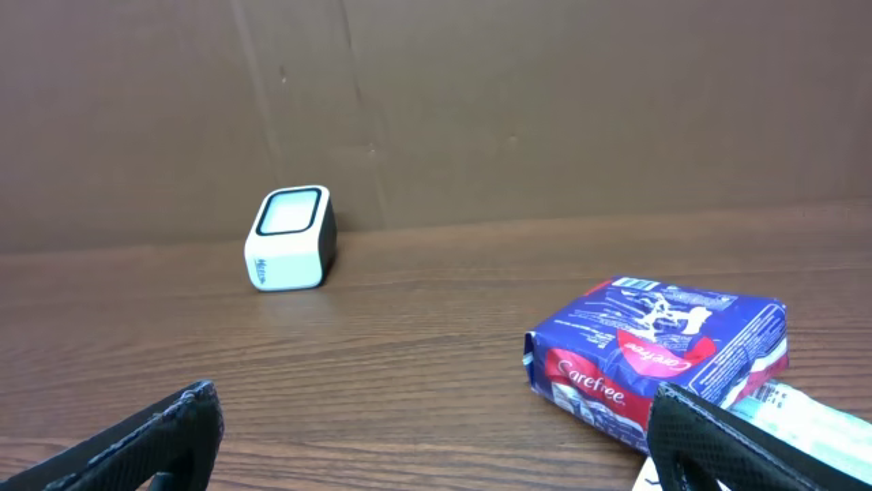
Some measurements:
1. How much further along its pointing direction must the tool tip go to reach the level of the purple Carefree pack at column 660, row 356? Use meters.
It's 0.136 meters.
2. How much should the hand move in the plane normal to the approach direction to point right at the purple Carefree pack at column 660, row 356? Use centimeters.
Move 13.3 centimeters right and 9.6 centimeters down.
